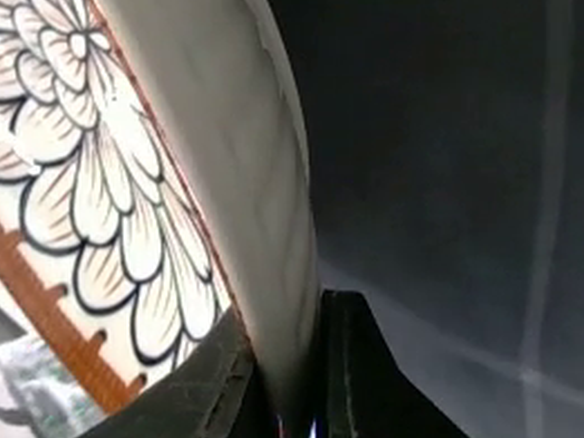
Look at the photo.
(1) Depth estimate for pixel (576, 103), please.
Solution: 14.9 cm.
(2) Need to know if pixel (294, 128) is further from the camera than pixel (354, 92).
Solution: No.
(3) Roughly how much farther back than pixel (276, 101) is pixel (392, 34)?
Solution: 6.4 cm.
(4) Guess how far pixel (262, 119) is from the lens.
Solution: 10.7 cm.
